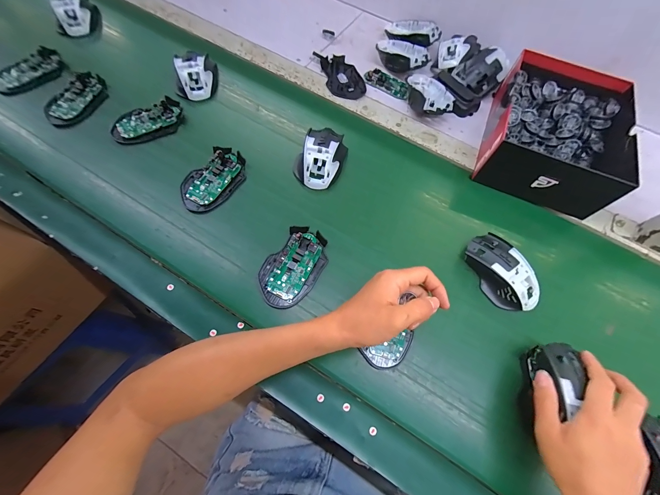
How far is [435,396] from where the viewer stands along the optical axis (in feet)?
1.147

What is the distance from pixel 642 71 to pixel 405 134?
0.558 metres

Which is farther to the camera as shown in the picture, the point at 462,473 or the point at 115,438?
the point at 462,473

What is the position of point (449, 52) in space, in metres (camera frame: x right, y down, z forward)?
(0.234, -0.382, 0.566)

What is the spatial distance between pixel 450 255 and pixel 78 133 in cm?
67.4

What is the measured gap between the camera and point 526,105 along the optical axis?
50.6cm

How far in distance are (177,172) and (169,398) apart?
1.110 ft

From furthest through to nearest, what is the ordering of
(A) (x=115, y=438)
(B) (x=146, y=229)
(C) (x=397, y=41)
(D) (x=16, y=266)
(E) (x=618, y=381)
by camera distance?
(C) (x=397, y=41) > (D) (x=16, y=266) > (B) (x=146, y=229) > (E) (x=618, y=381) > (A) (x=115, y=438)

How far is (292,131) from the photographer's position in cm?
50.4

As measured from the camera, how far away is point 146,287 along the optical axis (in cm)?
37.6

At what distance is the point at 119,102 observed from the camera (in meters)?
0.565

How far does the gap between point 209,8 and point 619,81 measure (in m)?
0.801

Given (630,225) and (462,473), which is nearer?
(462,473)

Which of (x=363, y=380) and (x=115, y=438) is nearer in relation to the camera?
(x=115, y=438)

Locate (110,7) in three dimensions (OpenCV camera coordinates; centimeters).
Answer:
(-51.3, -56.2, 67.7)

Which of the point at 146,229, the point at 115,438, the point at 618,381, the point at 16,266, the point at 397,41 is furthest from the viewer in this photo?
the point at 397,41

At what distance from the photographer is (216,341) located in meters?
0.311

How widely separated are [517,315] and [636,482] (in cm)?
18.1

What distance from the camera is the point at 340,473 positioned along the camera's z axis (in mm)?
451

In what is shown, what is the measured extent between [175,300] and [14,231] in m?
0.271

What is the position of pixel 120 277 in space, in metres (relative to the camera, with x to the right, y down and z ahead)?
(-0.281, 0.040, 0.388)

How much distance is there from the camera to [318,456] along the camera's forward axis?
1.502ft

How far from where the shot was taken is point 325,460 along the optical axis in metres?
0.457
